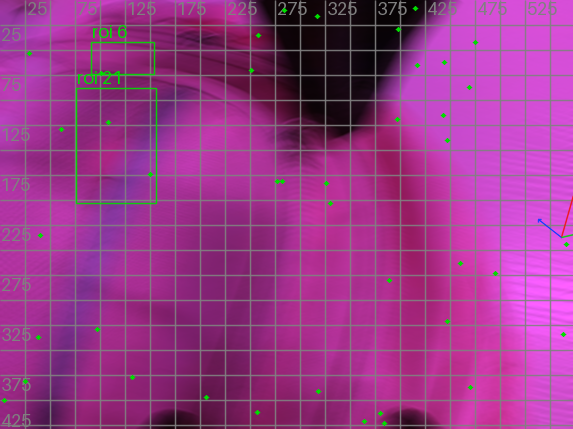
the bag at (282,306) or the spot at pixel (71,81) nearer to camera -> the bag at (282,306)
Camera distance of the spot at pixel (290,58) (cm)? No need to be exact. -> 10 cm
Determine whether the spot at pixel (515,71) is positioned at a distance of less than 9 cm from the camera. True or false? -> false
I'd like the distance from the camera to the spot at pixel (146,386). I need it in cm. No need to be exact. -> 11 cm
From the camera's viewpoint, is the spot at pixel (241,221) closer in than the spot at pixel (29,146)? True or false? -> true
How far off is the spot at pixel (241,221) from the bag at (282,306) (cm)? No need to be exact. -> 3 cm
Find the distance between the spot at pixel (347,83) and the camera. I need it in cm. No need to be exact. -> 10 cm
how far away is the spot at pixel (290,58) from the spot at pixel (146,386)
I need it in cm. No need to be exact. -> 10 cm
